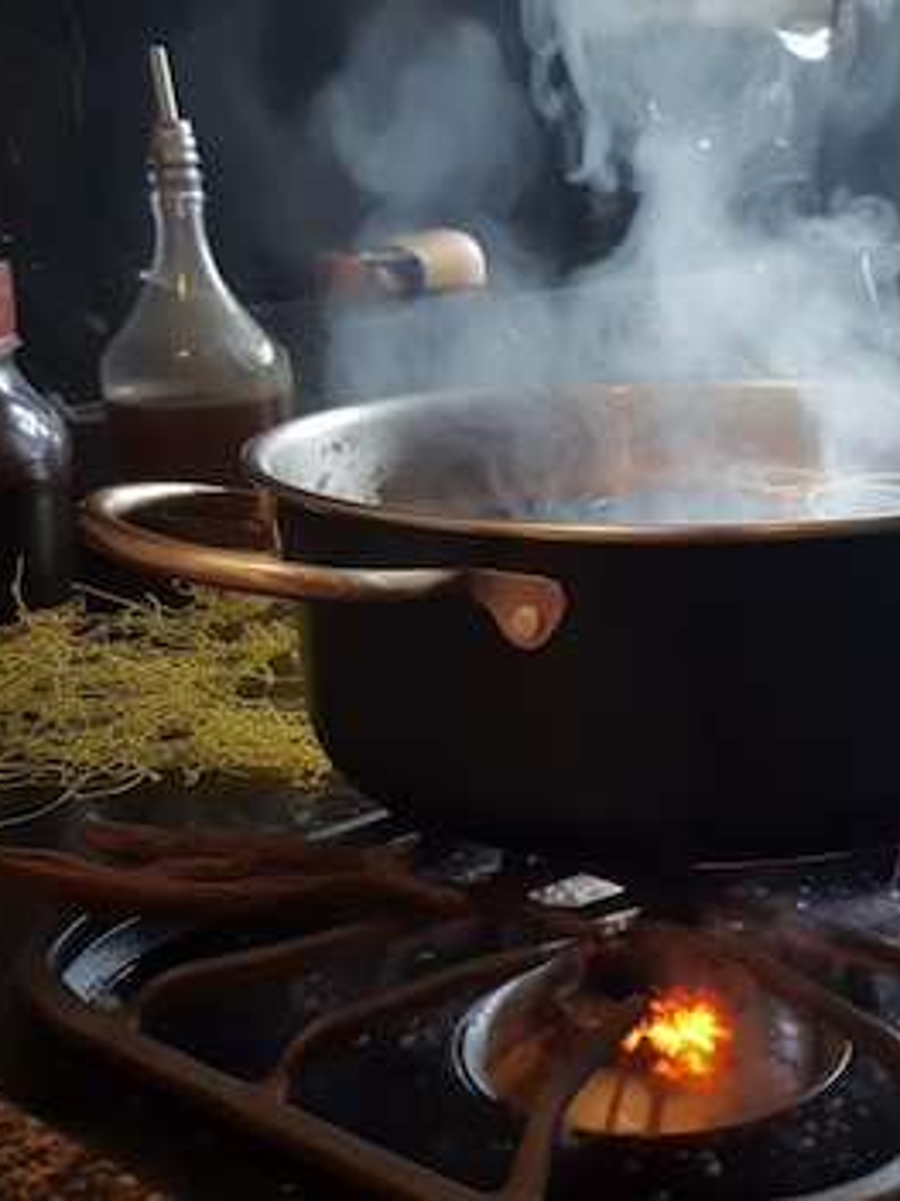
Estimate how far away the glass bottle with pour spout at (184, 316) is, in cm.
105.8
